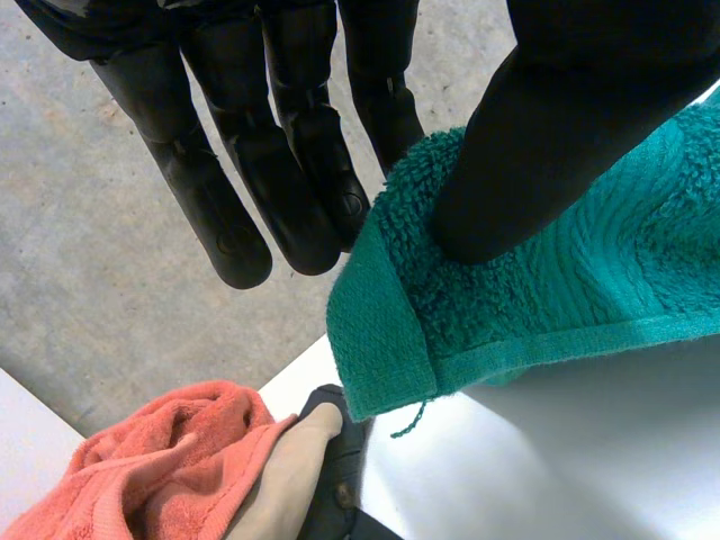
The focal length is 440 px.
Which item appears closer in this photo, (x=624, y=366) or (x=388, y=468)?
(x=624, y=366)

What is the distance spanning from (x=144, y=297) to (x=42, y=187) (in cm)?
18.3

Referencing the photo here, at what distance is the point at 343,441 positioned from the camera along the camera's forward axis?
12.53 inches

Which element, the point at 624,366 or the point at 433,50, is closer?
the point at 624,366

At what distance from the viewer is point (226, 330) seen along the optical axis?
62.9cm

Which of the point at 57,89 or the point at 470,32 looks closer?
the point at 57,89

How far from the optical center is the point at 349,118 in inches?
24.40

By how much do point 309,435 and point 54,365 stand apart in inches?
18.75

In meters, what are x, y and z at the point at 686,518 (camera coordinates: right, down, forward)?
(0.132, 0.099, 0.178)

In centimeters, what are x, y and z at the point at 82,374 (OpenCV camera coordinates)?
(-37.8, 13.6, 59.5)

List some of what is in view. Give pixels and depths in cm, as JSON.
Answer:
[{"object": "beige cloth", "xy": [287, 474], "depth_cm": 26.5}, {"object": "orange towel", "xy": [159, 461], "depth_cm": 26.2}]

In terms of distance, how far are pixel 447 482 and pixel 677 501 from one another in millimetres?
123

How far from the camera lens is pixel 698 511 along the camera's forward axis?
178mm

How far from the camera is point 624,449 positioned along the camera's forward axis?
0.217m

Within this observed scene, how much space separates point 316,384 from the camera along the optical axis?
1.728ft

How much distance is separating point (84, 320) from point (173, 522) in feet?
1.486

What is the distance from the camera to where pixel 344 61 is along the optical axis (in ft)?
1.982

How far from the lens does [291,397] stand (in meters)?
0.543
